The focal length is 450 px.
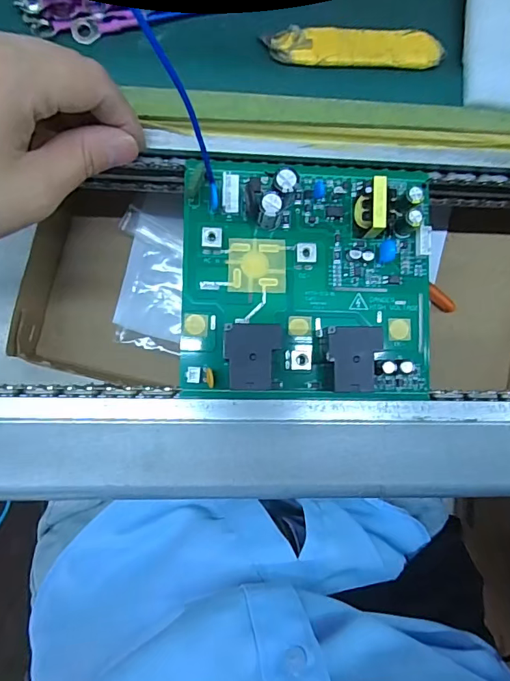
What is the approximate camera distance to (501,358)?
0.348m

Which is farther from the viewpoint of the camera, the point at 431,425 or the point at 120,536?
the point at 120,536

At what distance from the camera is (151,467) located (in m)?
0.211

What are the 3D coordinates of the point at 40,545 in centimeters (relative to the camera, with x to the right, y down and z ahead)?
(-18.1, 17.3, 37.9)

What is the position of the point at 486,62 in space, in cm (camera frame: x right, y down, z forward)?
(11.7, -14.0, 22.7)

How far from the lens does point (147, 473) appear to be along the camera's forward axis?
0.211m

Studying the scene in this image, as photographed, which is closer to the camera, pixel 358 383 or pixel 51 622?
pixel 358 383

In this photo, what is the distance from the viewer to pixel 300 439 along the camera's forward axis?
0.712 feet

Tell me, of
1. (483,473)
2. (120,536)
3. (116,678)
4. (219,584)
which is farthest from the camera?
(120,536)

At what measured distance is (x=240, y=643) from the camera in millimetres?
215

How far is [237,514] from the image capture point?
33.0 cm

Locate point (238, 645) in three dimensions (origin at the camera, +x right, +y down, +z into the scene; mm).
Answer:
(-8, 145, 214)

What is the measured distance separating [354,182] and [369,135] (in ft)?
0.077

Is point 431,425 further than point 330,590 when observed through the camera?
No

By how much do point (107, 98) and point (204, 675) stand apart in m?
0.253

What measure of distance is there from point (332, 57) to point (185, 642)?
29.4cm

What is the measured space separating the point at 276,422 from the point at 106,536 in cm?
20.7

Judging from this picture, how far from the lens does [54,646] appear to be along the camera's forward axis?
331mm

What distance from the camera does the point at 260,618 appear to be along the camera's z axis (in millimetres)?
228

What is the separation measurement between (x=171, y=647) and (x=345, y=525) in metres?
0.167

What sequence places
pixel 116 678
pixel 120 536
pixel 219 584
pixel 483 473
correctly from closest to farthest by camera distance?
pixel 116 678 → pixel 483 473 → pixel 219 584 → pixel 120 536

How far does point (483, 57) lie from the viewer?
8.93 inches

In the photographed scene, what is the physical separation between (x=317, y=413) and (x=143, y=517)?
0.640ft
